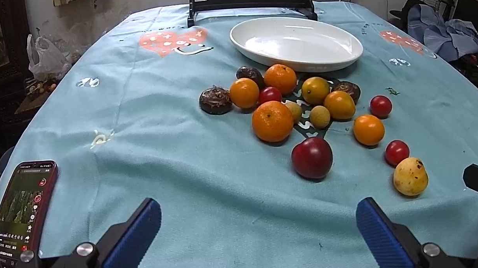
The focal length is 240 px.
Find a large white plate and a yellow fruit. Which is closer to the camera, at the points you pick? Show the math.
Large white plate: pixel (302, 44), depth ≈ 46.6 cm
Yellow fruit: pixel (315, 88), depth ≈ 29.8 cm
Compare the depths: 29.8 < 46.6
Answer: yellow fruit
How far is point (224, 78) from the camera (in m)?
0.36
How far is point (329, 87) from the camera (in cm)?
30.5
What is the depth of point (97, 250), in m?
0.06
